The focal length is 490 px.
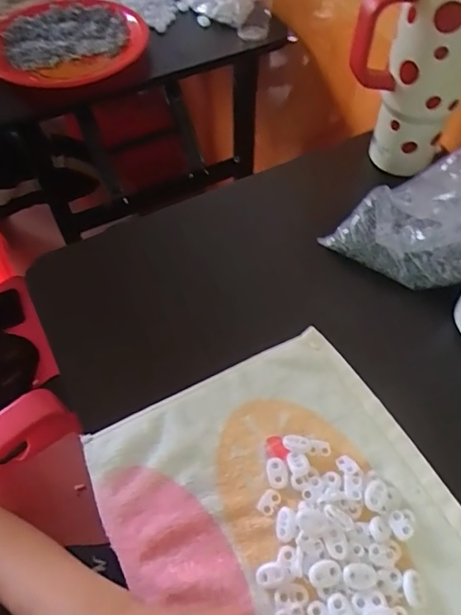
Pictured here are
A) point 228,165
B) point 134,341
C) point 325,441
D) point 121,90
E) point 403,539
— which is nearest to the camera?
point 403,539

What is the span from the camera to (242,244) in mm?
623

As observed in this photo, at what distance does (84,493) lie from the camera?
1.13 m

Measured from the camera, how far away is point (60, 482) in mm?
1126

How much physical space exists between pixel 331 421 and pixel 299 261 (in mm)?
312

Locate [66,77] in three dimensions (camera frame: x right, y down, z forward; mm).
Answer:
(-237, -332, 702)

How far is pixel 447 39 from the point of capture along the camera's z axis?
433 millimetres

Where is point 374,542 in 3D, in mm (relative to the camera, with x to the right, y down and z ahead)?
(99, 162, 338)

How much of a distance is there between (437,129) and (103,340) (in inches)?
20.78

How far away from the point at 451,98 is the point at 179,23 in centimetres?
52.4

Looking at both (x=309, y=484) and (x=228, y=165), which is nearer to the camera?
(x=309, y=484)

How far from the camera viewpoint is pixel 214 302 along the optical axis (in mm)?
702

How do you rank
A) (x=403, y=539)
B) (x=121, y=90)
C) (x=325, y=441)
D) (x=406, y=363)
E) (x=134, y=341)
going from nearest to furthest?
(x=403, y=539), (x=325, y=441), (x=406, y=363), (x=121, y=90), (x=134, y=341)

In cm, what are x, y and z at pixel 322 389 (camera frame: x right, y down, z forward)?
(7.7, 6.9, 41.1)

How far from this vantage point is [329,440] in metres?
0.39

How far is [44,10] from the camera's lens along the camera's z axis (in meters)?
0.78

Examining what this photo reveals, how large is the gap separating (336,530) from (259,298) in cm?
40.5

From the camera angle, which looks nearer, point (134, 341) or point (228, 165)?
point (134, 341)

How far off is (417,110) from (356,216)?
12.5 cm

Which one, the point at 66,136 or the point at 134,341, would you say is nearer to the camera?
the point at 134,341

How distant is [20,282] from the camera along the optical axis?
1.05 m

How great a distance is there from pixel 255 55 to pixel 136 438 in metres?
0.65

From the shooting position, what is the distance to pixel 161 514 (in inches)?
14.03
